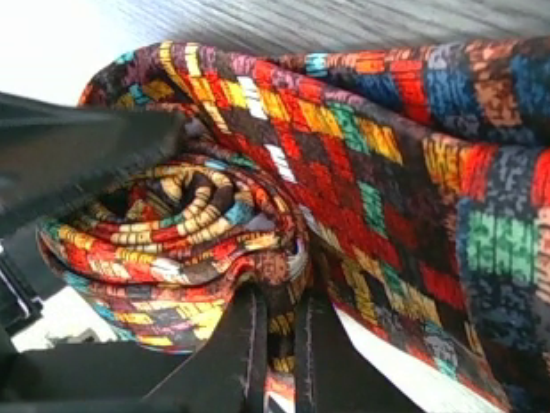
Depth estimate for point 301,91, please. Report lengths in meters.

I'd estimate 0.10 m.

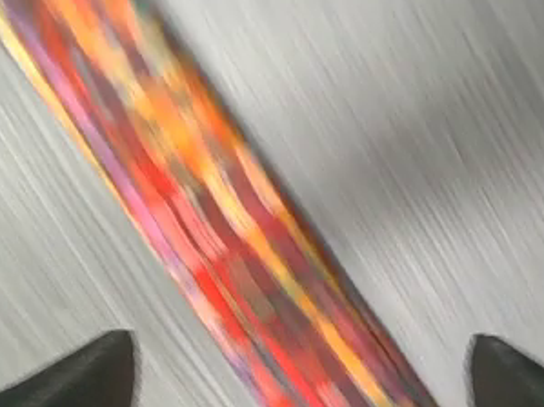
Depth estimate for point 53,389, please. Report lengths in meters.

I'd estimate 0.11 m.

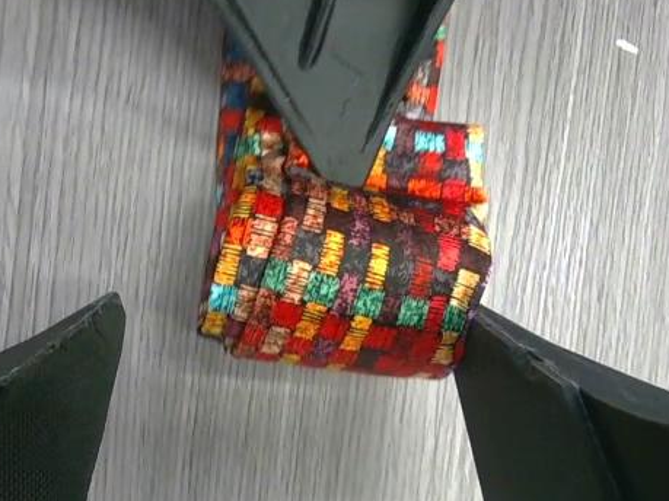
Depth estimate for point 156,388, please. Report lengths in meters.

I'd estimate 0.17 m.

